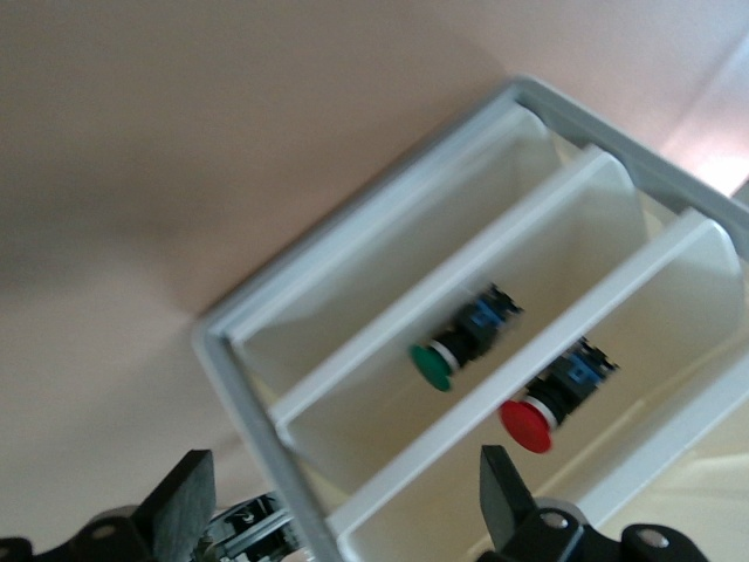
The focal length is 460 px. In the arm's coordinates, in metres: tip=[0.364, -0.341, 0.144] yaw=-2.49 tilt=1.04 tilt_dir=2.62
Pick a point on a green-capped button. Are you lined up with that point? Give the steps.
Green-capped button: pixel (435, 362)
Going straight down, the gripper lands at: (191, 203)
Gap right in the picture ≈ 0.086 m
Gap up in the picture ≈ -0.113 m
Picture right, in the arm's axes = (cos(yaw), sin(yaw)) = (cos(-2.49), sin(-2.49)) = (-0.795, -0.606)
Picture up, in the arm's axes = (-sin(yaw), cos(yaw)) = (0.606, -0.795)
Move = gap right × picture right + gap up × picture up = 0.086 × (-0.795, -0.606) + (-0.113) × (0.606, -0.795) = (-0.137, 0.038) m
Goal = tip + move = (0.364, -0.341) + (-0.137, 0.038) = (0.227, -0.303) m
Length of the move = √((-0.137)² + 0.038²) = 0.142 m
Lined up (within 0.02 m)? 0.142 ≥ 0.02, so no
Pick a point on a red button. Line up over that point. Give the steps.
Red button: pixel (530, 422)
Going straight down, the gripper lands at: (191, 203)
Gap right in the picture ≈ 0.105 m
Gap up in the picture ≈ -0.100 m
Picture right, in the arm's axes = (cos(yaw), sin(yaw)) = (cos(-2.49), sin(-2.49)) = (-0.795, -0.606)
Picture up, in the arm's axes = (-sin(yaw), cos(yaw)) = (0.606, -0.795)
Move = gap right × picture right + gap up × picture up = 0.105 × (-0.795, -0.606) + (-0.100) × (0.606, -0.795) = (-0.144, 0.016) m
Goal = tip + move = (0.364, -0.341) + (-0.144, 0.016) = (0.220, -0.325) m
Length of the move = √((-0.144)² + 0.016²) = 0.145 m
Lined up to begin with (within 0.02 m)? 0.145 ≥ 0.02, so no
